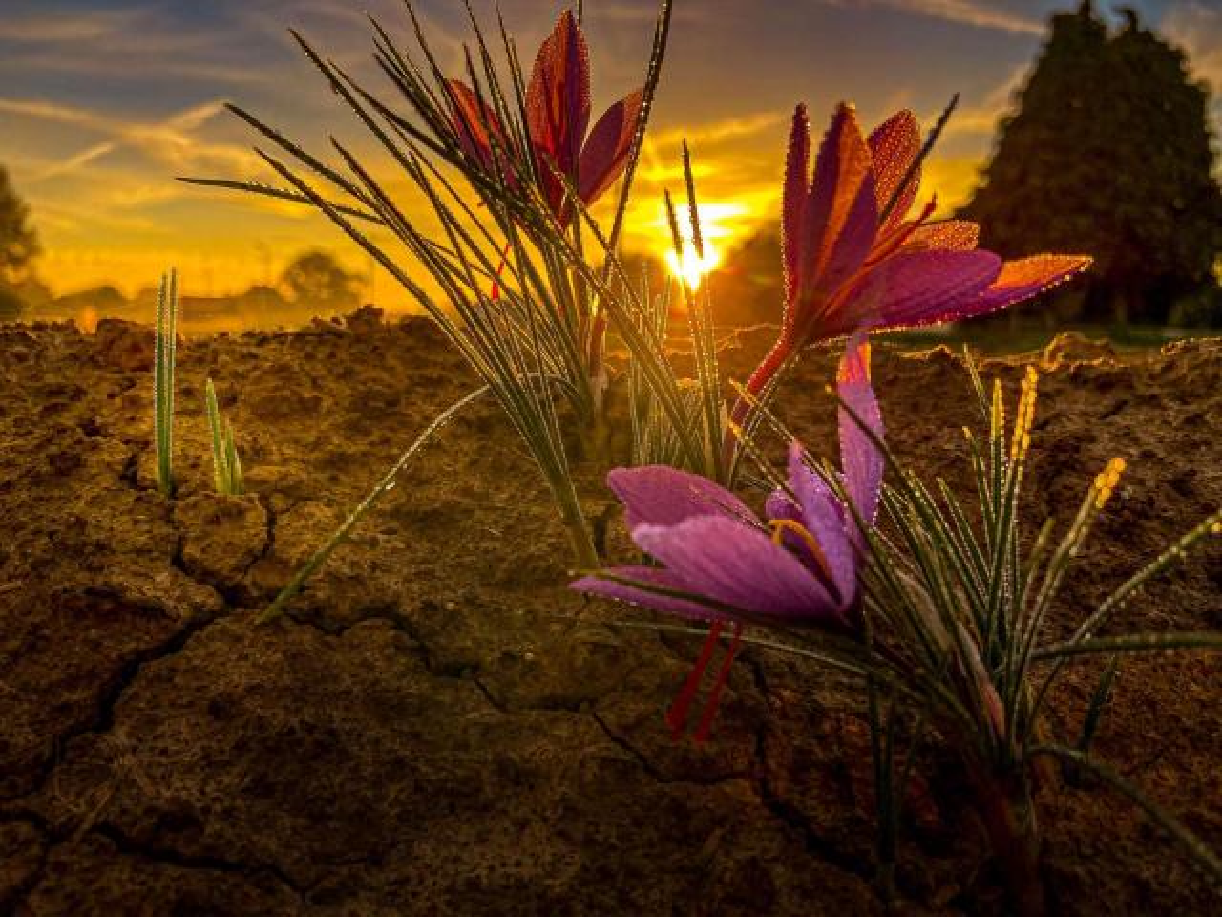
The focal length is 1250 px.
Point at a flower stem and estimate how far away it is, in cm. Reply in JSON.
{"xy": [755, 392], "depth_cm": 24.1}
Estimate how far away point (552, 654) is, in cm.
28.2
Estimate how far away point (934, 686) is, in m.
0.201
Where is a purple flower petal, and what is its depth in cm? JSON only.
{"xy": [795, 197], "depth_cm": 21.7}
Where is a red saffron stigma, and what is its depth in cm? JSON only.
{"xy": [692, 684], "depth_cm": 20.3}
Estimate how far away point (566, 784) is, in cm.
24.9
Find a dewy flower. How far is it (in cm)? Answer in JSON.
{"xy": [753, 547], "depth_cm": 18.5}
